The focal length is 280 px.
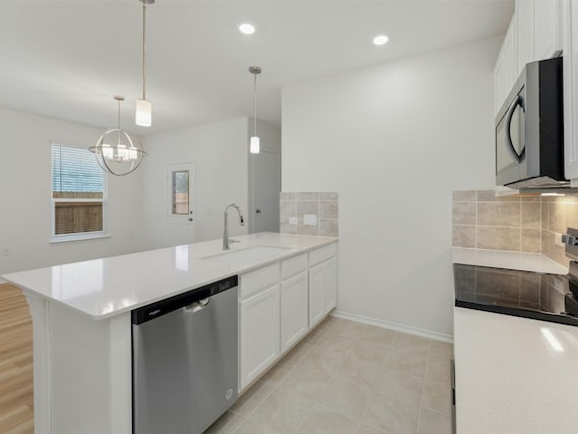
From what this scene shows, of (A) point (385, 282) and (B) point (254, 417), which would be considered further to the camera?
(A) point (385, 282)

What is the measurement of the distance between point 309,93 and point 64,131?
15.1ft

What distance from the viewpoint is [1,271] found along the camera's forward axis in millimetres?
4389

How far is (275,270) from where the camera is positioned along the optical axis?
6.46 feet

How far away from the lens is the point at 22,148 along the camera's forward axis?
458cm

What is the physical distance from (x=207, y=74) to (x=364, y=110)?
1.81 meters

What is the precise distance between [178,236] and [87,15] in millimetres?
4020

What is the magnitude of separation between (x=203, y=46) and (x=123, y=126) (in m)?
3.70

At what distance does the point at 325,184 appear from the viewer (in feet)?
9.97

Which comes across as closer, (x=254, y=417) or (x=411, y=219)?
(x=254, y=417)

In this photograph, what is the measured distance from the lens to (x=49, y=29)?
240cm

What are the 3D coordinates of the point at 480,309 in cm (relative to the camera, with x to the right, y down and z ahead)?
(79, 38, 109)

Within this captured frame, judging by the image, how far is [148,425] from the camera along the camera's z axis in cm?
117

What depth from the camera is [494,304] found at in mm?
1100

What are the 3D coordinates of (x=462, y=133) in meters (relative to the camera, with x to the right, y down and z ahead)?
(1.52, -0.73, 2.34)

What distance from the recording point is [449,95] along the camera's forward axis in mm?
2395

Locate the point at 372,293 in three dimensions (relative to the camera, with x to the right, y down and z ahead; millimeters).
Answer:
(863, 783, 2792)

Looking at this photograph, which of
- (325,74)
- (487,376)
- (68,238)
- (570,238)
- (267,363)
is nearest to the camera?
(487,376)

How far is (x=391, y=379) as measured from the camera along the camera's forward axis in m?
1.94

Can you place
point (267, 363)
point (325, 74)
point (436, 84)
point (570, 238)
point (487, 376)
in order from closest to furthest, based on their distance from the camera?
point (487, 376)
point (570, 238)
point (267, 363)
point (436, 84)
point (325, 74)

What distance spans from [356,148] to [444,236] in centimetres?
121

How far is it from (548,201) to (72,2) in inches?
149

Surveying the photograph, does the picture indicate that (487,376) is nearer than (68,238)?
Yes
